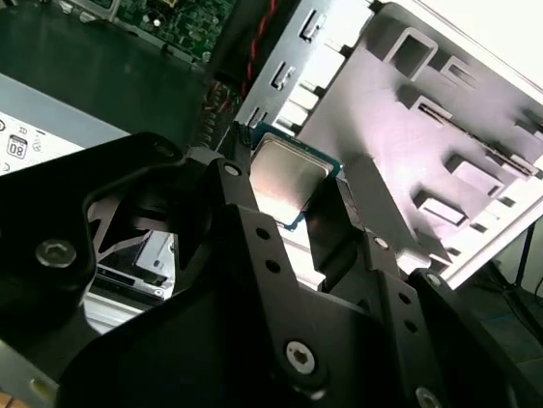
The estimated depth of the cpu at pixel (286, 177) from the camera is 6.0 in.
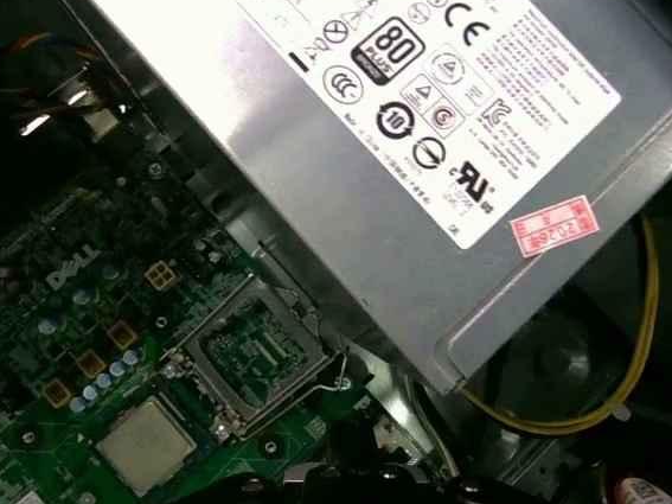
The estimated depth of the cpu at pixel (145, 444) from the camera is 7.9 in.
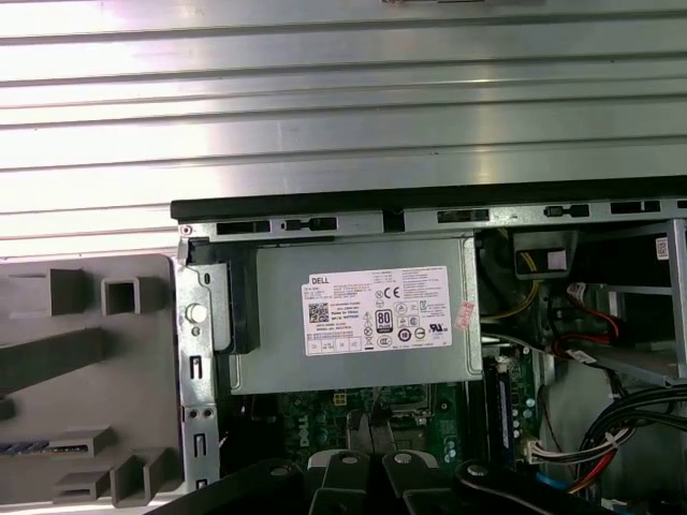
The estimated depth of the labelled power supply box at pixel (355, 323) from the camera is 8.8 in.
